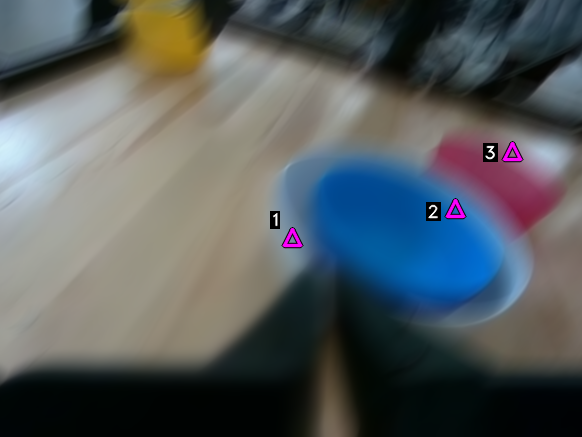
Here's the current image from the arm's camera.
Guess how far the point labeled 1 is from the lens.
8.1 inches

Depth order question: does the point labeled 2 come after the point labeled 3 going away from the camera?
no

